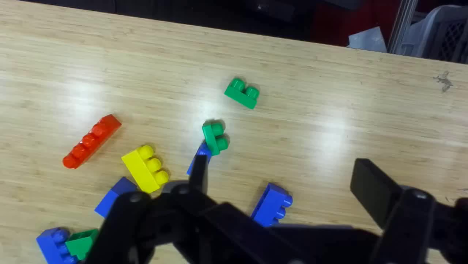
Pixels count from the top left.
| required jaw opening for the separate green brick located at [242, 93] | 6 cm |
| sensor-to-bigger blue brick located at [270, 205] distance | 56 cm |
